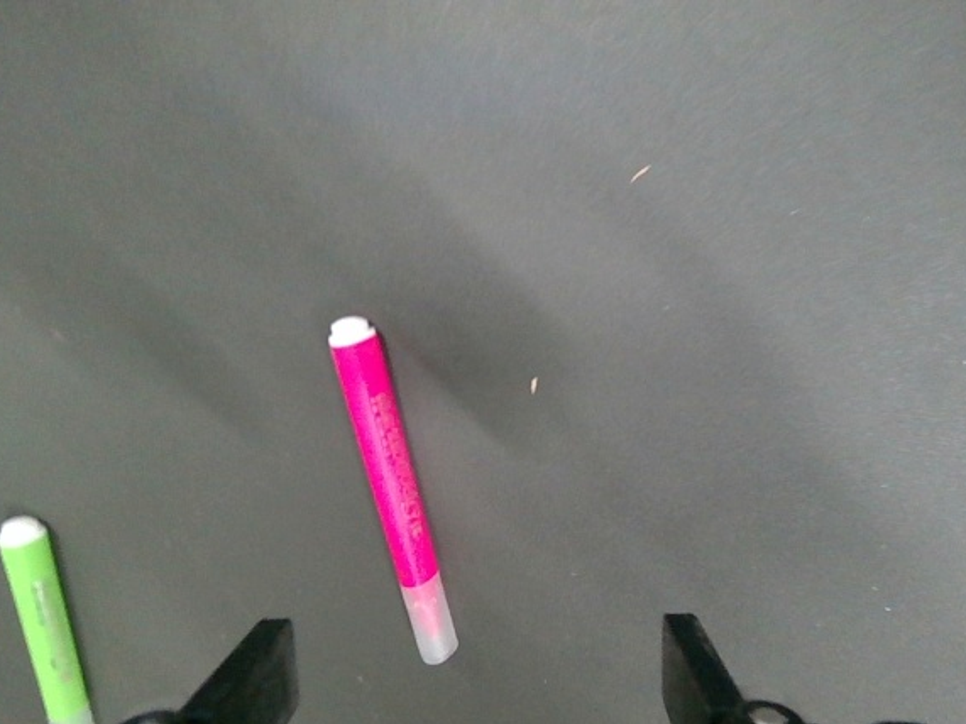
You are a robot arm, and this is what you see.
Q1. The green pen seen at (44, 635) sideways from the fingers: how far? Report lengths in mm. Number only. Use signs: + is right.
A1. -190

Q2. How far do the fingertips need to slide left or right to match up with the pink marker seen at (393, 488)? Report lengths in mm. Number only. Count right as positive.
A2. -34

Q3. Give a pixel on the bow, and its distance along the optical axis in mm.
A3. no bow in view

